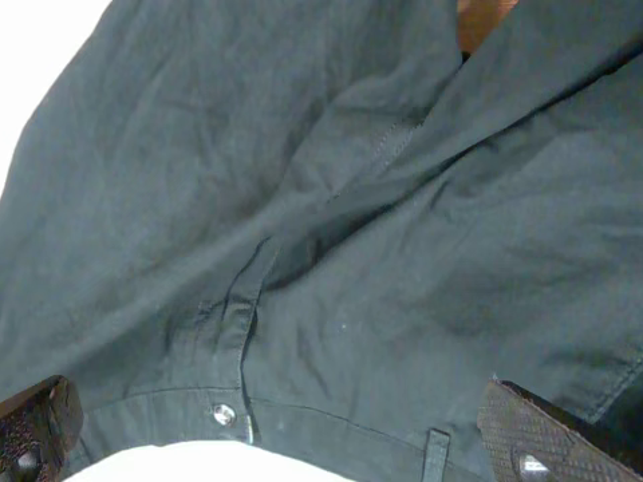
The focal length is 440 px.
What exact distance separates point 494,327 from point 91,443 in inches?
10.27

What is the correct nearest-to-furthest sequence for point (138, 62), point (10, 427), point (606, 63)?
point (10, 427), point (606, 63), point (138, 62)

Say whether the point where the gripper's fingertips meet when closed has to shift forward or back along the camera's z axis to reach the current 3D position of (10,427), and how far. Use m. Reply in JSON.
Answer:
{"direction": "back", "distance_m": 0.027}

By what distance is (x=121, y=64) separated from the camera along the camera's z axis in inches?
10.17

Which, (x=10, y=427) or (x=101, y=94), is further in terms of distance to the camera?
(x=101, y=94)

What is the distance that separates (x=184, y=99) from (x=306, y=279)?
0.132m

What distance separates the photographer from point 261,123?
0.844ft

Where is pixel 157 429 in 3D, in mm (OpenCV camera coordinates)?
(-105, 121, 270)

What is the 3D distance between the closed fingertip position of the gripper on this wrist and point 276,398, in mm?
175

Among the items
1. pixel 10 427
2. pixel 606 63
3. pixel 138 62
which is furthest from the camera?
pixel 138 62

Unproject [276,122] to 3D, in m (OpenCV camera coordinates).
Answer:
(-0.027, -0.071, 0.257)

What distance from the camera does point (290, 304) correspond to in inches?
10.14

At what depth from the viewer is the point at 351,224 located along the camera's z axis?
10.37 inches

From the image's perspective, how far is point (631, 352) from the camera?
23.7 cm

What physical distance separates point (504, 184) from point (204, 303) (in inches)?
7.29

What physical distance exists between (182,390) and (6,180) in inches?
7.12

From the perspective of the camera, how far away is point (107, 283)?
263mm

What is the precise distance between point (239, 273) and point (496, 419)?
195 millimetres

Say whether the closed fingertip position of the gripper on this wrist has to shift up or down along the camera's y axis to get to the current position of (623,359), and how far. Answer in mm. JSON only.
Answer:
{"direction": "down", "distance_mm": 26}

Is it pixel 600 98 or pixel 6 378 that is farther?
pixel 6 378

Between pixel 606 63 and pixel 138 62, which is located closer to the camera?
pixel 606 63

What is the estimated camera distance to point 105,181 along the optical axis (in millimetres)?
260

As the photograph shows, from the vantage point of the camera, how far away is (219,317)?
0.263 meters

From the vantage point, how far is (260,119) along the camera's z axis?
0.257 m

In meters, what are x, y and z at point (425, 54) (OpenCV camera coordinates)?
(0.057, -0.104, 0.247)

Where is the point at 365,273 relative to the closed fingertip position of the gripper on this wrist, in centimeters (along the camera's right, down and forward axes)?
(3.4, -1.6, 16.0)

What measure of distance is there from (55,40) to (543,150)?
1.008 feet
